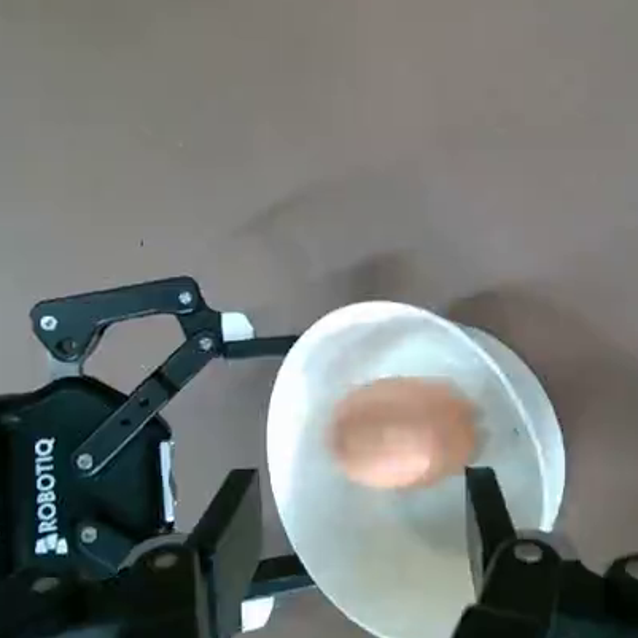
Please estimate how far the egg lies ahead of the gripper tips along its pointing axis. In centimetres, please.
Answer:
5.9
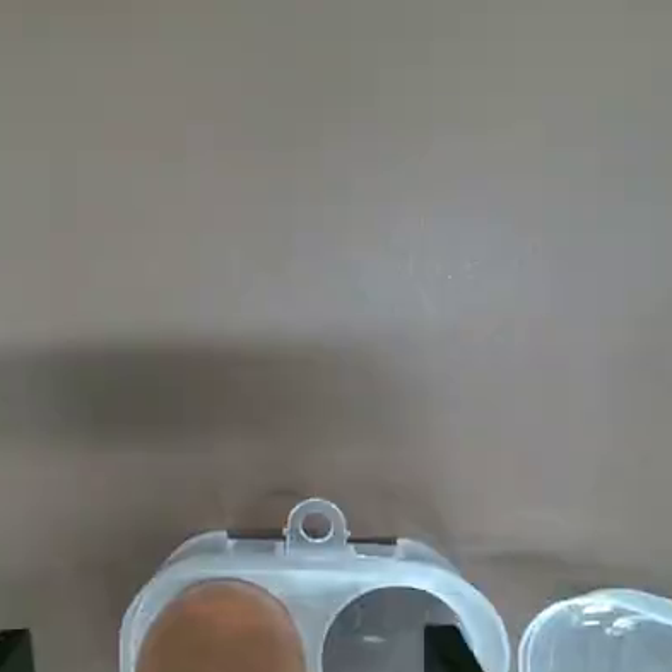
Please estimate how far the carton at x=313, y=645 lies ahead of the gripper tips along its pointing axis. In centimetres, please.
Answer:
2.2
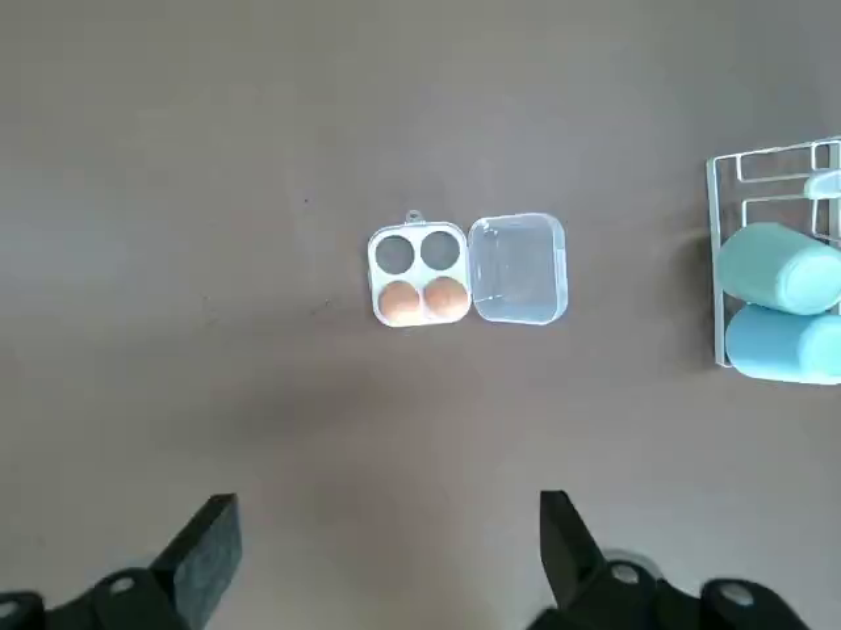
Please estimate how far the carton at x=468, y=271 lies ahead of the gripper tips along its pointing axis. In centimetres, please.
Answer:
37.8
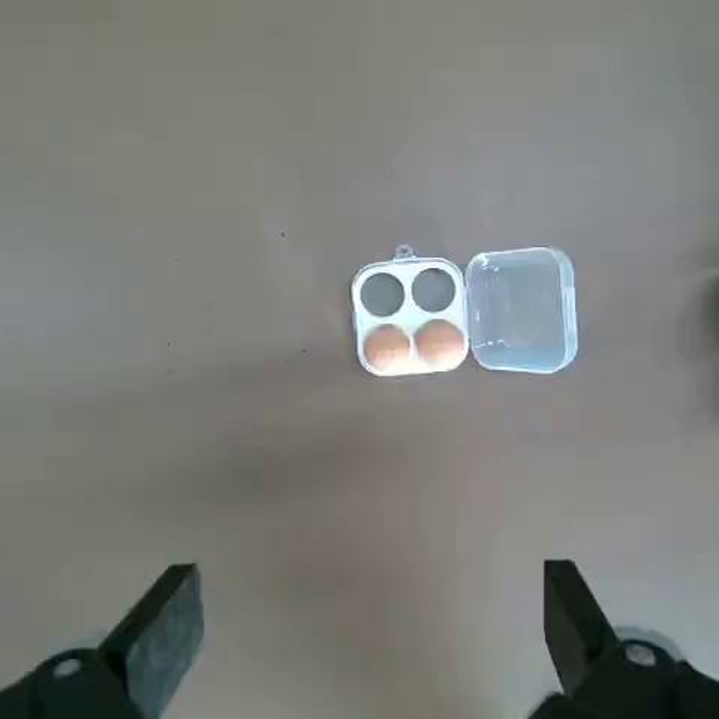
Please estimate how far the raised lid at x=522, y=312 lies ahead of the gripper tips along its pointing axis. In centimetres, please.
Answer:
36.6
